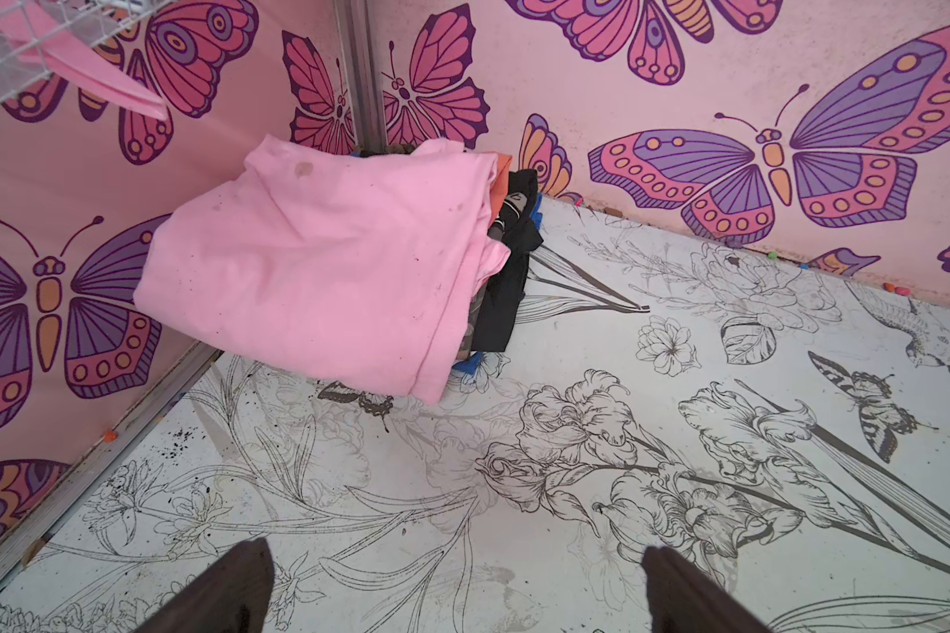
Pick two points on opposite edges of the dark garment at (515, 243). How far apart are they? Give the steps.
Actual span ≈ 17.7 cm
Edge pixels: (495, 351), (529, 169)
Span in the image = √((529 − 495)² + (351 − 169)²) = 185 px
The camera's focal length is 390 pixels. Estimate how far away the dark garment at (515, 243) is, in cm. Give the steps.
Depth = focal length × actual span ÷ span in the image = 390 × 17.7 ÷ 185 = 37.3 cm
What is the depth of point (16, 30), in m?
0.13
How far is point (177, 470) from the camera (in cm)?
28.0
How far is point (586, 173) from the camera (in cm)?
48.0
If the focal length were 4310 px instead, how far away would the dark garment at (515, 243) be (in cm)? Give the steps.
Depth = focal length × actual span ÷ span in the image = 4310 × 17.7 ÷ 185 = 412.4 cm
